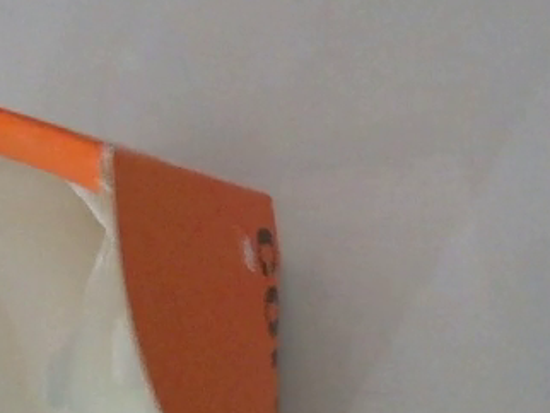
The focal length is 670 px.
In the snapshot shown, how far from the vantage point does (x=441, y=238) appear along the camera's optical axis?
0.844 ft

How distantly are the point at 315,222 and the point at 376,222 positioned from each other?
2.4cm

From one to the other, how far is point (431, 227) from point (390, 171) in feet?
0.088

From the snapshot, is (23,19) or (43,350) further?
(23,19)

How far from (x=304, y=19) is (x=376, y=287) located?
110 mm

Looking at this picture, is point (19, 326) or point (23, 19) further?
point (23, 19)

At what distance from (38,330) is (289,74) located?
138 millimetres

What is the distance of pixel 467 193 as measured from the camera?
259mm

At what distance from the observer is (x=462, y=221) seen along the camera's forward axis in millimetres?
258

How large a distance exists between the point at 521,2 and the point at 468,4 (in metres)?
0.021

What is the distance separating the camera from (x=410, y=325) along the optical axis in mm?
253

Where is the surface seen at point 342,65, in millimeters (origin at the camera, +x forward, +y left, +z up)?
(267, -27, 56)

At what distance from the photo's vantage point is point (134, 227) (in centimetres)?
13.4

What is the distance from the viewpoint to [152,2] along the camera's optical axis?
27.2 cm

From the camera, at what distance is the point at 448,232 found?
25.7cm

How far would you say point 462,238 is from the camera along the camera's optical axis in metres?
0.257

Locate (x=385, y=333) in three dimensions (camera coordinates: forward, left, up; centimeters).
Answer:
(25.3, -4.1, -4.8)

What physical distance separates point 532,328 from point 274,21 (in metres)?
0.155

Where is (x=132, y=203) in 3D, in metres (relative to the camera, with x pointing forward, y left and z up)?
(0.134, 0.028, 0.000)

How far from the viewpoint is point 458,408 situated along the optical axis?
0.248 meters
